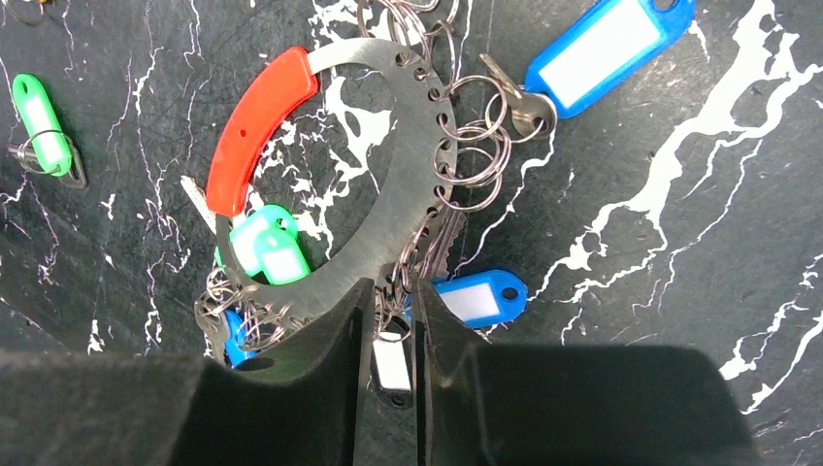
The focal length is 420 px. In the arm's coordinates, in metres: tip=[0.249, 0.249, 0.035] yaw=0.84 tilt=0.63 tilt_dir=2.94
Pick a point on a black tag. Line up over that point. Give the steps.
Black tag: pixel (391, 364)
Where the gripper would land: (401, 274)
Error right in the picture: about -0.008 m
Error up in the picture: about -0.048 m
Picture right, in the arm's axes = (cos(yaw), sin(yaw)) = (cos(0.84), sin(0.84)) = (0.667, 0.745)
Picture up, in the arm's axes = (-sin(yaw), cos(yaw)) = (-0.745, 0.667)
Move = error right * picture right + error up * picture up = -0.008 * (0.667, 0.745) + (-0.048) * (-0.745, 0.667) = (0.030, -0.038) m
Target = tip + move = (0.249, 0.249) + (0.030, -0.038) = (0.279, 0.211) m
Length of the move = sqrt(0.030^2 + (-0.038)^2) = 0.048 m
Lined up before the move (within 0.02 m)? 0.048 >= 0.02, so no
